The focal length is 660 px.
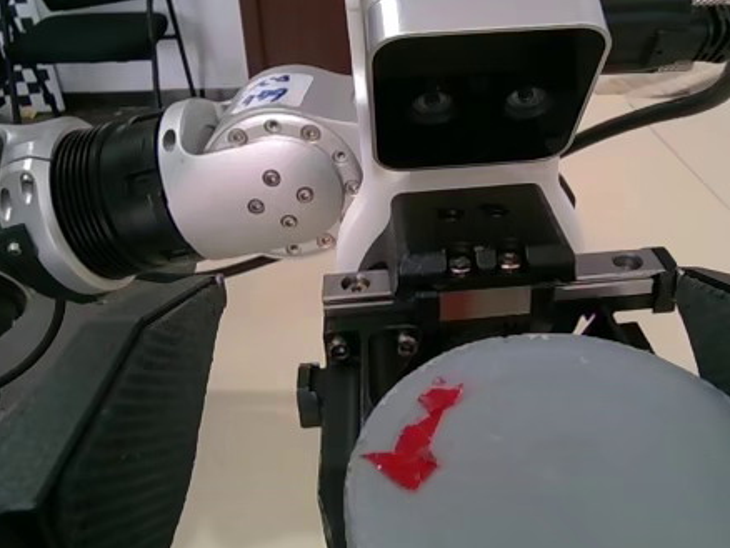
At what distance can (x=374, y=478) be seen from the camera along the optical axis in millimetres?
71

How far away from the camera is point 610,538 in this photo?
65 mm

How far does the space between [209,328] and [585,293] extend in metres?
0.08

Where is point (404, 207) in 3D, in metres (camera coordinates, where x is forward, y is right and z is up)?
(0.144, 0.009, 0.015)

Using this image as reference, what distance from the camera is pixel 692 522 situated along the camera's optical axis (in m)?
0.07

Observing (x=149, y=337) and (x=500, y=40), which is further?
(x=500, y=40)

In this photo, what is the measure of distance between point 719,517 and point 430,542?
0.03 metres

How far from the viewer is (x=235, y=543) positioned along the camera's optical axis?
27.6 cm

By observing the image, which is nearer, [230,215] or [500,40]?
[500,40]

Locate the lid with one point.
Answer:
(577, 503)

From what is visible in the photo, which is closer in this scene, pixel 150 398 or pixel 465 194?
pixel 150 398

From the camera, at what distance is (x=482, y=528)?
0.217 feet

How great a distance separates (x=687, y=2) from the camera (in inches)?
4.76

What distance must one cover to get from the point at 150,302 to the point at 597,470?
0.185ft

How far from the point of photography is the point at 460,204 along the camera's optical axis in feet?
0.47

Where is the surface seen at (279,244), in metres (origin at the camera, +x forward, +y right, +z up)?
(0.230, -0.029, 0.011)

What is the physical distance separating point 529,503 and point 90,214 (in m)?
0.20

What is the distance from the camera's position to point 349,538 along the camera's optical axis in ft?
0.23
